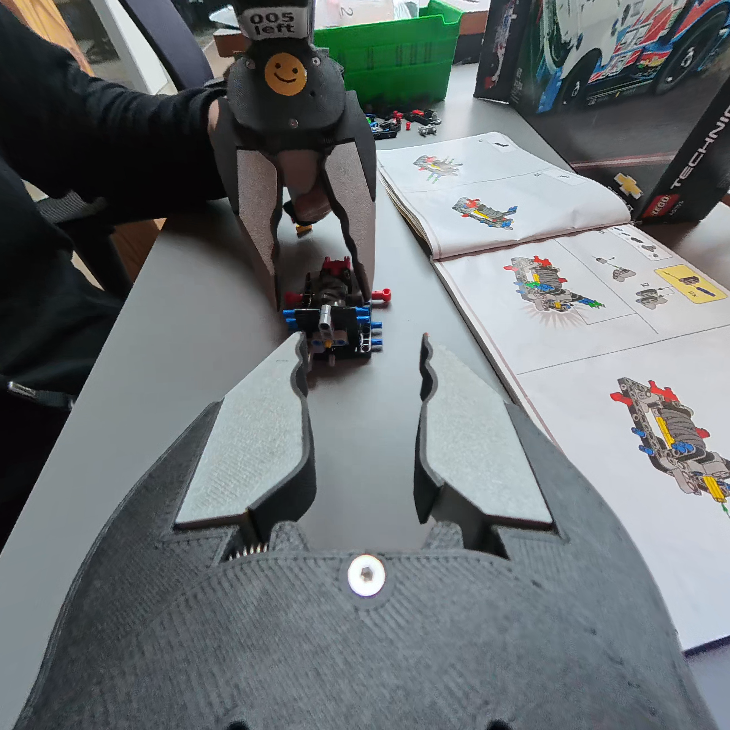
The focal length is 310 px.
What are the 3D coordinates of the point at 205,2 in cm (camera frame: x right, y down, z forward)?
(-236.3, -537.7, 453.8)

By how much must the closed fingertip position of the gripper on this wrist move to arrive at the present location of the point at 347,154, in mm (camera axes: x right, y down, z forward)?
(-11, -126, 50)

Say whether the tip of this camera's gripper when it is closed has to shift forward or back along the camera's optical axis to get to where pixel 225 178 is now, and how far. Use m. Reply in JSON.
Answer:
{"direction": "forward", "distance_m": 0.042}

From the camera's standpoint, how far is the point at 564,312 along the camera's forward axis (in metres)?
0.227

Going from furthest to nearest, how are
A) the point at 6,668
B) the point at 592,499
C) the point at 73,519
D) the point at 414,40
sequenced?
the point at 414,40
the point at 73,519
the point at 6,668
the point at 592,499

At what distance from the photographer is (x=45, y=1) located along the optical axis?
0.654 m

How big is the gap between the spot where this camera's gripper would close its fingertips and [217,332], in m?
0.150

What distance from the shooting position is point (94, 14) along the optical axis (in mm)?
3137

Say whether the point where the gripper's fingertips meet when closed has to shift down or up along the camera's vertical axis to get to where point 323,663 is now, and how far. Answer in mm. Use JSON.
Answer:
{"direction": "down", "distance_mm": 54}

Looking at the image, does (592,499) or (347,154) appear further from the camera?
(347,154)

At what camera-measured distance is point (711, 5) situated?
21.6 centimetres

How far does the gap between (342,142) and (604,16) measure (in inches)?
13.70

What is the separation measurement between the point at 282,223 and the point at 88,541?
0.309m

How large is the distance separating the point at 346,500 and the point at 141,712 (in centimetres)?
13.2

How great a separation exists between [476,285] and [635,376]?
0.402ft

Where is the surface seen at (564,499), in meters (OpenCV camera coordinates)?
(0.043, 0.029, 0.066)

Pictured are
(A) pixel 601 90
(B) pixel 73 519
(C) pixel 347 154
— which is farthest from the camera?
(A) pixel 601 90

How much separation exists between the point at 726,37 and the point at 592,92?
14.3cm

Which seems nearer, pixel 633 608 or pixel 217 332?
pixel 633 608

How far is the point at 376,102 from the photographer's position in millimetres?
537

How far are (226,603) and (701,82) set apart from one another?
0.404 m

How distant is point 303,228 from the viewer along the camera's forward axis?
32.1cm

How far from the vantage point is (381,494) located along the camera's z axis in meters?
0.164

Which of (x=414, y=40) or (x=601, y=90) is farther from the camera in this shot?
(x=414, y=40)

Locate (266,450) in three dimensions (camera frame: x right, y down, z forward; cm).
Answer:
(-2.5, 2.1, 7.7)

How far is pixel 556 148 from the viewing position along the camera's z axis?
39.5 centimetres

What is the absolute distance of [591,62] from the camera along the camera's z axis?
331 mm
